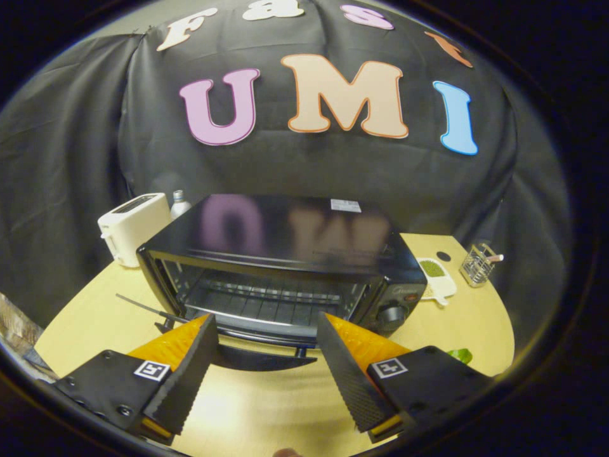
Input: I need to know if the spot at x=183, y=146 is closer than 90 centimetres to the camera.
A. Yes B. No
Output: A. Yes
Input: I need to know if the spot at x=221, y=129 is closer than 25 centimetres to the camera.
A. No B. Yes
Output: A. No
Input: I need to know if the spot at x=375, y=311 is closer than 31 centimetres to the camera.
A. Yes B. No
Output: A. Yes
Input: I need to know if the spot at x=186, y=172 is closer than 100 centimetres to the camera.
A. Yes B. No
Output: A. Yes
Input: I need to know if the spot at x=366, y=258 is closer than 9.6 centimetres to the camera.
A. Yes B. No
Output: B. No
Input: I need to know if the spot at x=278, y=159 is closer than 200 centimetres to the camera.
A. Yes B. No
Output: A. Yes
